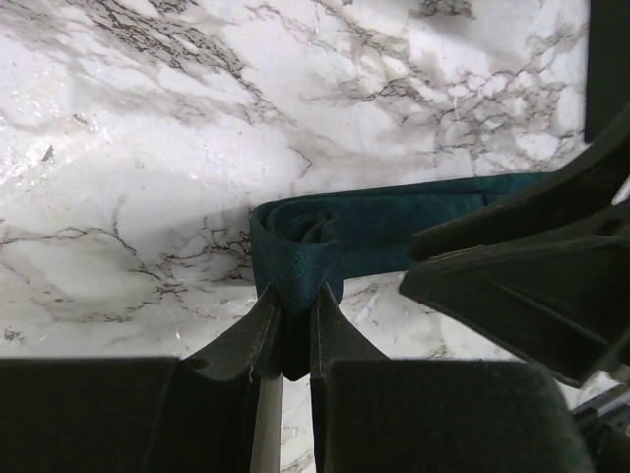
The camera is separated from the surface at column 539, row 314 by 0.157 metres.
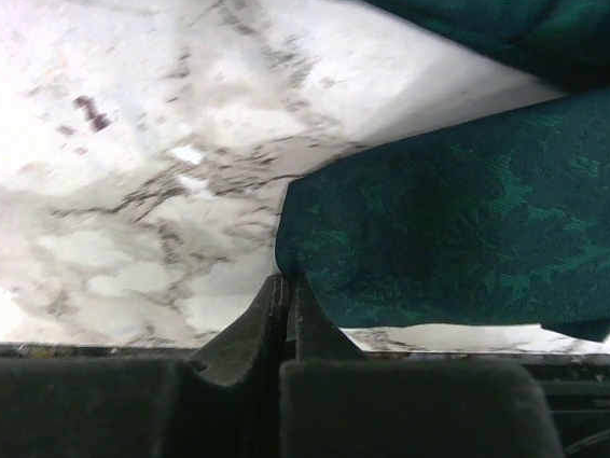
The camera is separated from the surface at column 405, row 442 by 0.030 metres.
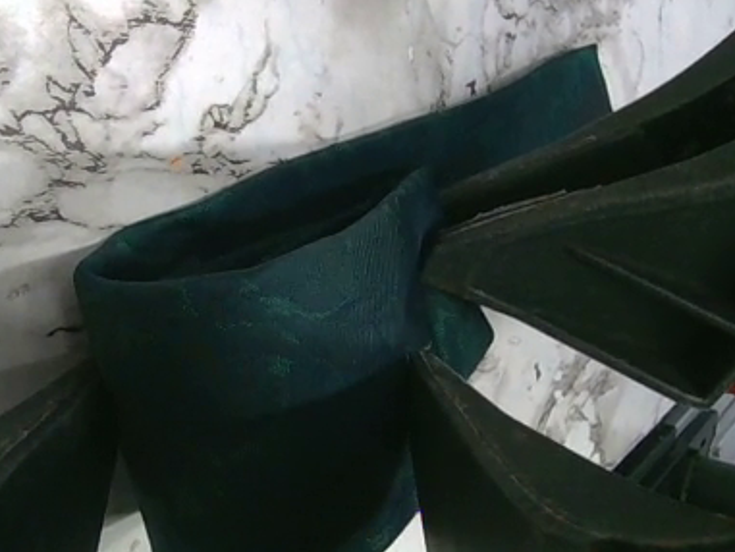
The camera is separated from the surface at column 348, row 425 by 0.139 metres.
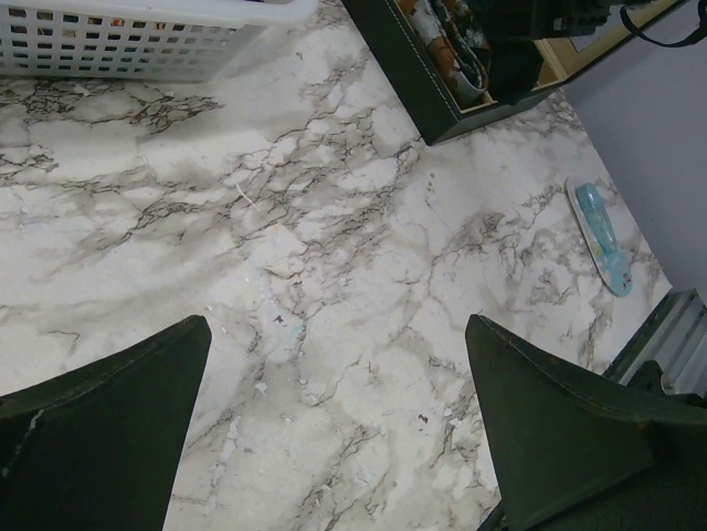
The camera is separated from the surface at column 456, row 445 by 0.344 metres.
